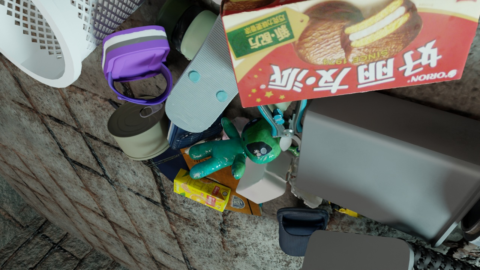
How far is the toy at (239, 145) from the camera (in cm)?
58.7
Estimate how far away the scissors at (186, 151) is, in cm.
68.7
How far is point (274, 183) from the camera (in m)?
0.584
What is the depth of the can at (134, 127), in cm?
74.4
